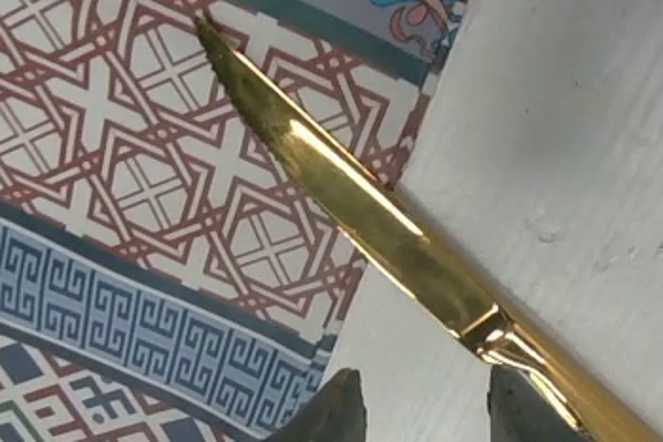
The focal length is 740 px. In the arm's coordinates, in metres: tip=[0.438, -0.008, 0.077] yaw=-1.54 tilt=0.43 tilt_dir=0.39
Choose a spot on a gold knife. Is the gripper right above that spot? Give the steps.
Gold knife: at (385, 228)
Spot straight below the gripper: (459, 271)
Gap right in the picture ≈ -0.021 m
Gap up in the picture ≈ 0.011 m
Picture right, in the arm's axes = (cos(yaw), sin(yaw)) = (cos(-1.54), sin(-1.54)) = (0.031, -1.000)
Picture up, in the arm's axes = (-sin(yaw), cos(yaw)) = (1.000, 0.031)
Move = gap right × picture right + gap up × picture up = -0.021 × (0.031, -1.000) + 0.011 × (1.000, 0.031) = (0.010, 0.021) m
Goal = tip + move = (0.438, -0.008) + (0.010, 0.021) = (0.448, 0.013) m
Distance to move = √(0.010² + 0.021²) = 0.023 m
Lined up (within 0.02 m)? 0.023 ≥ 0.02, so no
